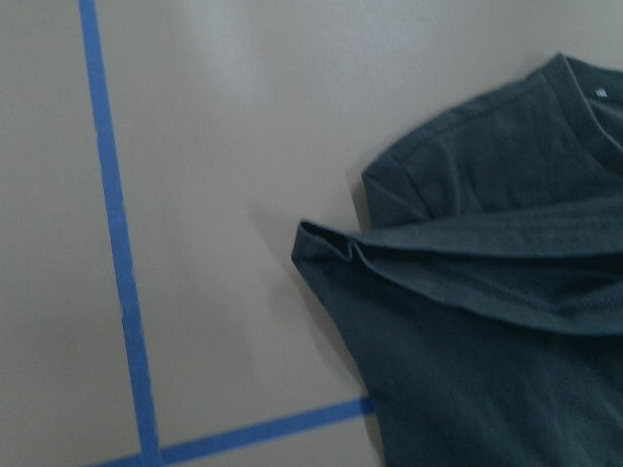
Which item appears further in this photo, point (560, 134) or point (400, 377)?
point (560, 134)

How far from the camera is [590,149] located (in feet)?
0.976

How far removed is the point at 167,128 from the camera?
280 mm

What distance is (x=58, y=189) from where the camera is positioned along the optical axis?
0.266 metres

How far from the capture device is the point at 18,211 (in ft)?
0.855

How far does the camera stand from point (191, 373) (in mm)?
250

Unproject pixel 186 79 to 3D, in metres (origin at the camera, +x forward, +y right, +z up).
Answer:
(0.288, -0.077, 0.095)

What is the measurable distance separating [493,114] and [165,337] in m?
0.243

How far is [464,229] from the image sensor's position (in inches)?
10.81

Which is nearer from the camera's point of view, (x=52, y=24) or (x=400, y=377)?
(x=400, y=377)

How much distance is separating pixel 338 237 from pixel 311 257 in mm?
19

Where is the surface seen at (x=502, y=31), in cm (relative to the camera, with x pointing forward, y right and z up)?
(32.0, 13.1, 13.9)

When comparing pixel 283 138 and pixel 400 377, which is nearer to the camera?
pixel 400 377

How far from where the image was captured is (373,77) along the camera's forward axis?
0.302 meters

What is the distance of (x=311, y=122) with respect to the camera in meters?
0.290

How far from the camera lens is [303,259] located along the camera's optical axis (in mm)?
264

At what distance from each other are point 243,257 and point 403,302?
0.311 ft

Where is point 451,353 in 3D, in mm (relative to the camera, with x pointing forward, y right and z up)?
(257, 78, -67)

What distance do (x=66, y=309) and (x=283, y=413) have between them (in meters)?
0.130

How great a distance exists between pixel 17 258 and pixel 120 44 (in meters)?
0.143

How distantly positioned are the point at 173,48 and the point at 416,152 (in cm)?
16.5
